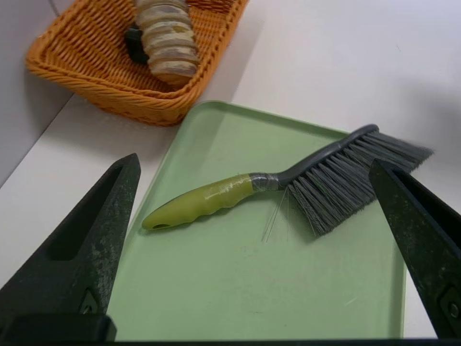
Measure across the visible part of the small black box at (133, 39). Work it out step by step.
Physical span ≈ 4.7 cm
Endpoints: (130, 26), (139, 63)
Span in the image = √((139 − 130)² + (63 − 26)²) = 38 px
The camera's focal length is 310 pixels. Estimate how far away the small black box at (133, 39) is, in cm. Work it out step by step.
Depth = focal length × physical span ÷ span in the image = 310 × 4.7 ÷ 38 = 38.3 cm
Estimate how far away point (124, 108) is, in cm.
35.3
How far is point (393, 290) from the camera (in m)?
0.290
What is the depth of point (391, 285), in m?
0.292
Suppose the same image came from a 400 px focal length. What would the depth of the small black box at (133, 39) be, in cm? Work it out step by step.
Depth = focal length × physical span ÷ span in the image = 400 × 4.7 ÷ 38 = 49.5 cm
